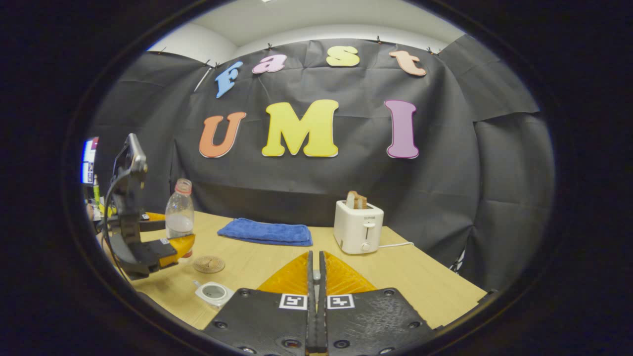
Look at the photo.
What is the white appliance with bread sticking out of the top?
A toaster.

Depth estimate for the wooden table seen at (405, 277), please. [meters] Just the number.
0.270

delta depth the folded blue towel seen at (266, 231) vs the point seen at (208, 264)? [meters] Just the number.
0.256

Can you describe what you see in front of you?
I see a light wooden table with several household items on it, in front of a black backdrop decorated with colourful letters.

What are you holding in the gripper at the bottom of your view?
Nothing that I can see; its fingers look empty.

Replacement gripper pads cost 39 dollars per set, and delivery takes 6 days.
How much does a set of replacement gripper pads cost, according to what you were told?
39 dollars

